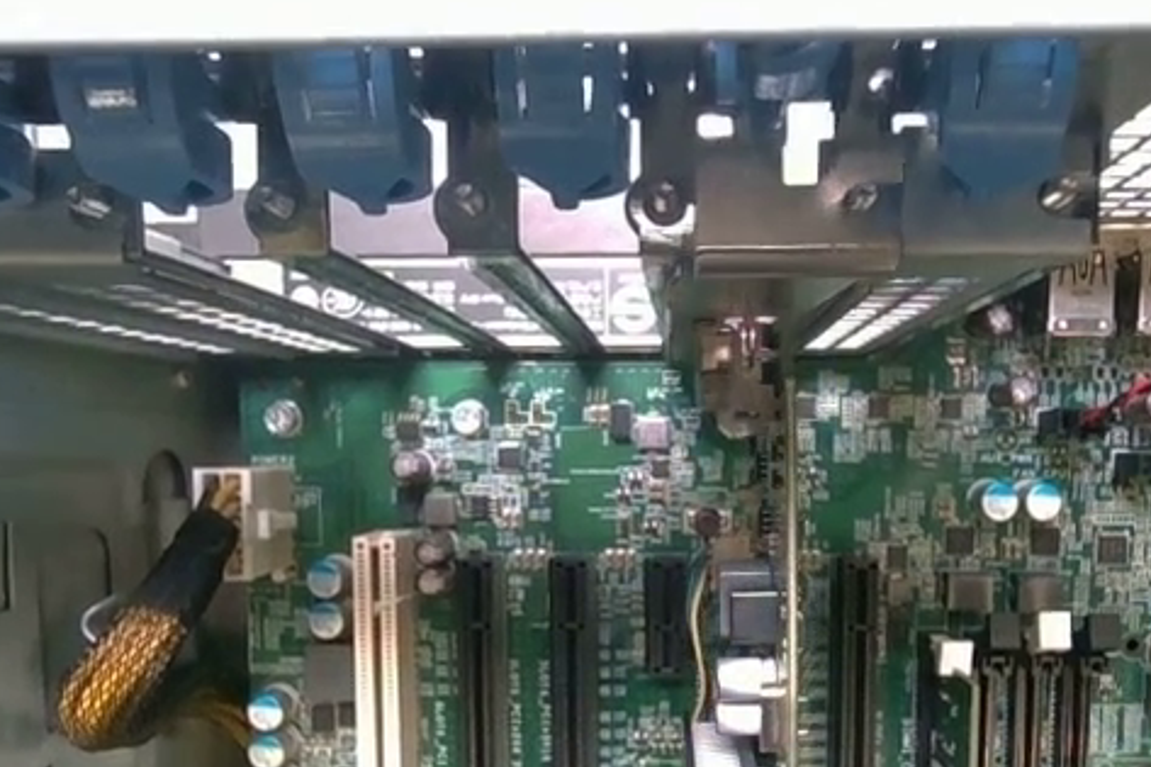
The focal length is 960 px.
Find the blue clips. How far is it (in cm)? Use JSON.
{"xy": [346, 125], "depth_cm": 8.7}
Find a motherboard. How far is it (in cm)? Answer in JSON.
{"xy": [614, 758], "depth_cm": 21.6}
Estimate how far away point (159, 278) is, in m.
0.115
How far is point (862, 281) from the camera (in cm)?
11.7
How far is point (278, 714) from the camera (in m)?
0.211
